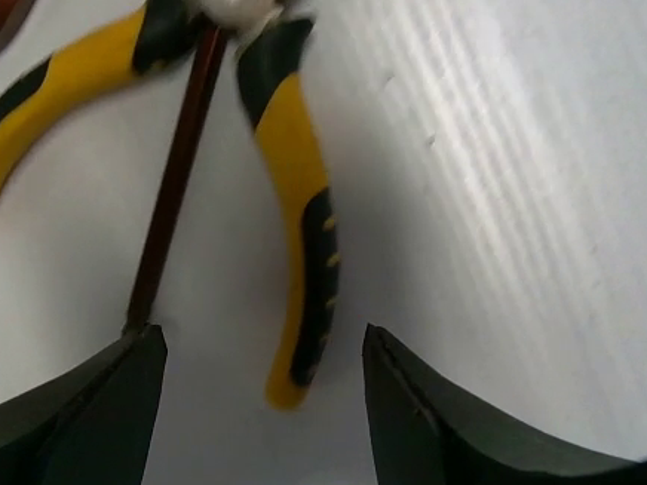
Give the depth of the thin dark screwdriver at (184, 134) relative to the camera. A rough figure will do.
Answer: It's roughly 15 centimeters from the lens.
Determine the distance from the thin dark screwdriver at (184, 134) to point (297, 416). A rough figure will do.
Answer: That's roughly 8 centimeters.
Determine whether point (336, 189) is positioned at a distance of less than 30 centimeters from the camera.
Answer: Yep.
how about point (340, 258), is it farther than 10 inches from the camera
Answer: Nope.
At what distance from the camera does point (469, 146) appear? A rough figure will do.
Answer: Maybe 14 centimeters.
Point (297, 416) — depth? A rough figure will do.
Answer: It's roughly 16 centimeters from the lens.
